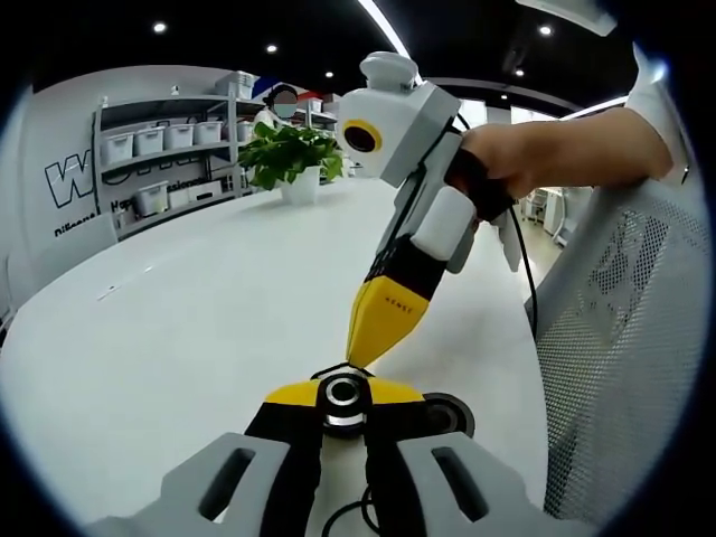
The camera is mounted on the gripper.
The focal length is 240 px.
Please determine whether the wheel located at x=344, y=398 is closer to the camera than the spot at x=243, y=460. No
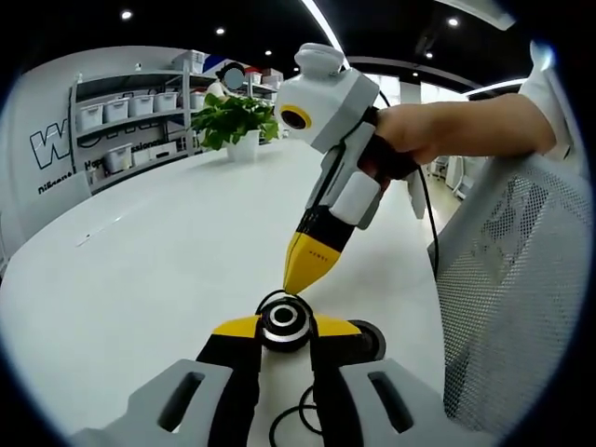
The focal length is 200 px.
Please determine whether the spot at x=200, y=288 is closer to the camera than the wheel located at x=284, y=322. No
